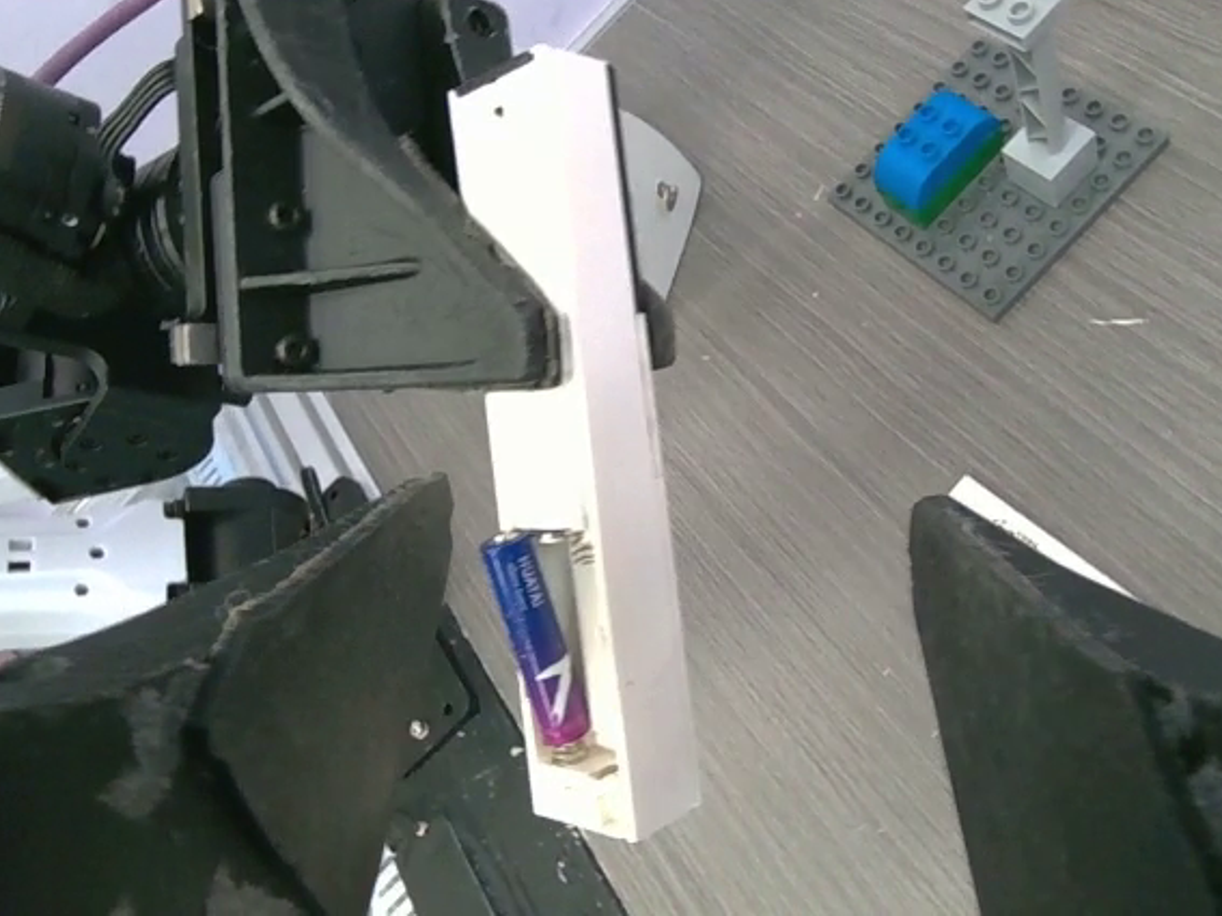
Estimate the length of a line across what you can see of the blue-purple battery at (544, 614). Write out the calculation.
Physical size ≈ 4.3 cm
Endpoints: (519, 530), (583, 738)
Apparent size = √((583 − 519)² + (738 − 530)²) = 218 px
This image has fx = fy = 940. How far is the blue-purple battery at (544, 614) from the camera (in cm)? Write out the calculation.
Distance = focal length × physical size ÷ apparent size = 940 × 4.3 ÷ 218 = 18.5 cm
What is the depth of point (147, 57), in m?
0.591
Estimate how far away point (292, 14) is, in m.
0.199
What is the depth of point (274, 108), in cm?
20.1
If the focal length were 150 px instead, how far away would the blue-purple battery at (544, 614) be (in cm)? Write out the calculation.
Distance = focal length × physical size ÷ apparent size = 150 × 4.3 ÷ 218 = 3.0 cm
